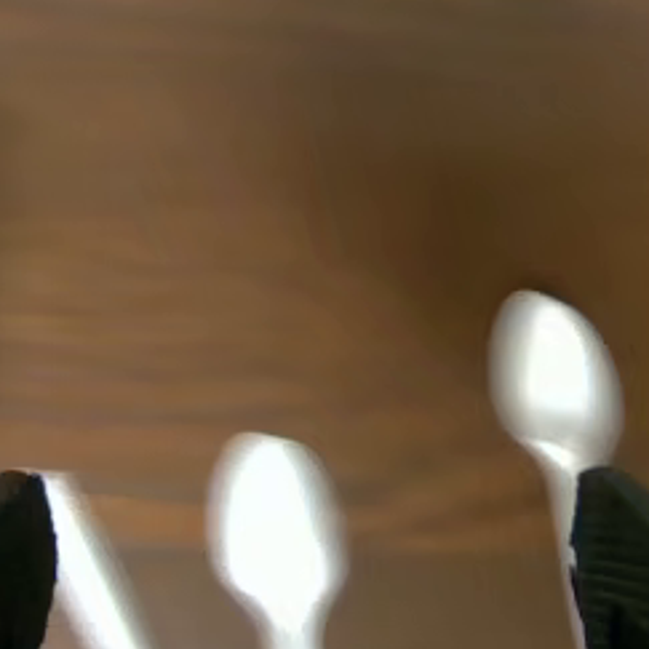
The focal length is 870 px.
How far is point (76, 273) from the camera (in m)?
0.346
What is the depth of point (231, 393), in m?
0.333
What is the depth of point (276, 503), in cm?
31.9
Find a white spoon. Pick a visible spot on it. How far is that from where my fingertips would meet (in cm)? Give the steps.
Where the fingertips would meet: at (294, 541), depth ≈ 9.5 cm
White spoon: at (279, 551), depth ≈ 31.4 cm
Ahead = object depth - fingertip depth = 31.4 - 9.5 = 21.9 cm
Right of the fingertips ≈ -0.6 cm
Down from the fingertips ≈ 8.4 cm
Total distance = √(ahead² + right² + down²) = √(21.9² + (-0.6)² + 8.4²) = 23.5 cm
